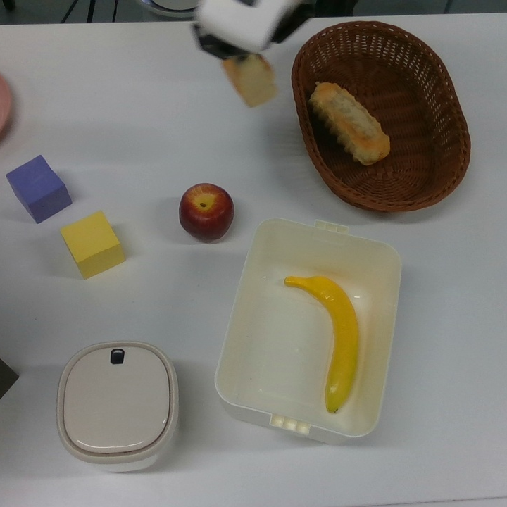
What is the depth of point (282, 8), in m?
0.518
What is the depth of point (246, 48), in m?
0.534
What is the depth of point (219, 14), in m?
0.520
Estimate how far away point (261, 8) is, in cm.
51.8
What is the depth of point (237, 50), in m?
0.682
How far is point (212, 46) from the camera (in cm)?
64.9
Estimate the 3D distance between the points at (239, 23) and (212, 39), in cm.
13.3
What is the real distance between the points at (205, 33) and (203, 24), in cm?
11.4
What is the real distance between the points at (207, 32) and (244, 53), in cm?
6.7
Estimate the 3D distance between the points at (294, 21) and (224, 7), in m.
0.171
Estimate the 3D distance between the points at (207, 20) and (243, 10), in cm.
3.1
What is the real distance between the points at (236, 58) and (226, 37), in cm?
18.7
